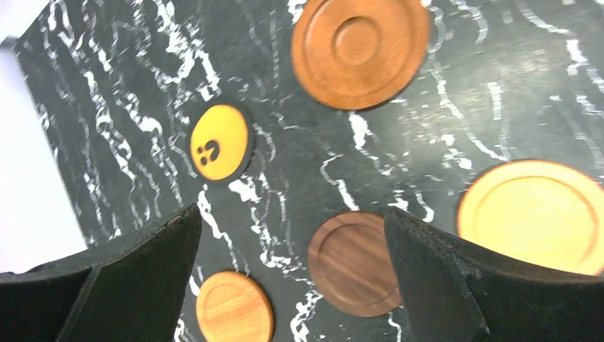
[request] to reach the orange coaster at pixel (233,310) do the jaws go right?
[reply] no
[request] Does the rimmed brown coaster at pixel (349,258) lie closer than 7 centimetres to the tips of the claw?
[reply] no
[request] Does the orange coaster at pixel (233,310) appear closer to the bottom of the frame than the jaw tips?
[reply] Yes.
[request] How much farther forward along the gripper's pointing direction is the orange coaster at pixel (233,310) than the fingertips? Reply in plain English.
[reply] Close to 1.0 centimetres.
